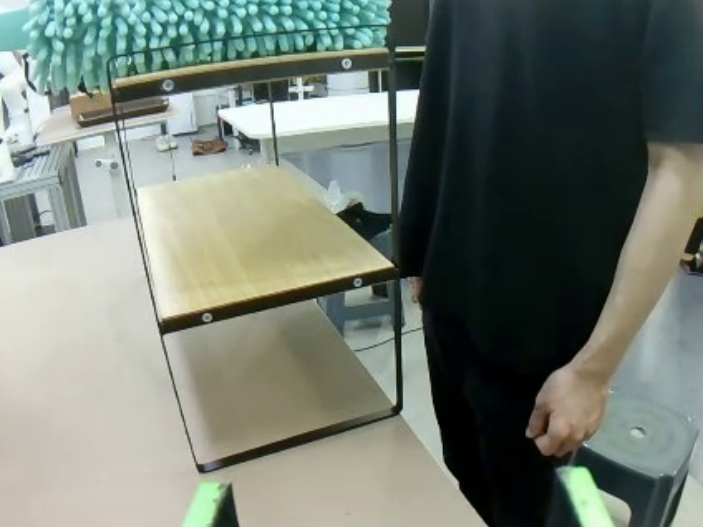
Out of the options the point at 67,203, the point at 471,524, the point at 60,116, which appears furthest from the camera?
the point at 60,116

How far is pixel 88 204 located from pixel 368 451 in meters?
3.824

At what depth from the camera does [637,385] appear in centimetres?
189.1

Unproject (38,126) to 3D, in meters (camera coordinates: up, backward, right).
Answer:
(0.759, -2.848, -1.667)

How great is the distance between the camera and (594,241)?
1.887 ft

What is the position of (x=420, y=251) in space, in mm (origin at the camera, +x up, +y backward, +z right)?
(18, -828, 96)

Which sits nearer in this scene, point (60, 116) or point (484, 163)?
point (484, 163)

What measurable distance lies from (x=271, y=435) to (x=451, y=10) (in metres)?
0.524

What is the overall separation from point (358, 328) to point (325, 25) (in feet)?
6.645

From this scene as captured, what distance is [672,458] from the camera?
103.1cm

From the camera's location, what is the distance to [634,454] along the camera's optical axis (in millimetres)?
1054

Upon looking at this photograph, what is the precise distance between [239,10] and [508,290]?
0.411 meters

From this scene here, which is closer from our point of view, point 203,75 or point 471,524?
point 203,75

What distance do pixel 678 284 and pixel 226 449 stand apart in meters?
2.652

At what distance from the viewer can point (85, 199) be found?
3887 mm

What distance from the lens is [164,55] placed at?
41.3 cm

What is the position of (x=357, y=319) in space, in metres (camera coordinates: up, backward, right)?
(-0.231, -2.482, 0.024)

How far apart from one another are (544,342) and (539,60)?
0.309 metres

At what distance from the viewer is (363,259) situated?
1.716 feet

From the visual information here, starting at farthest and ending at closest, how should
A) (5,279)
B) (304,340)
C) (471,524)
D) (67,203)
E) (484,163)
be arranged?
(67,203)
(5,279)
(304,340)
(484,163)
(471,524)

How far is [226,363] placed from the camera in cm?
67.4

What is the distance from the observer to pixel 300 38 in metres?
0.452

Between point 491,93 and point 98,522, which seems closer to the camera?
point 98,522
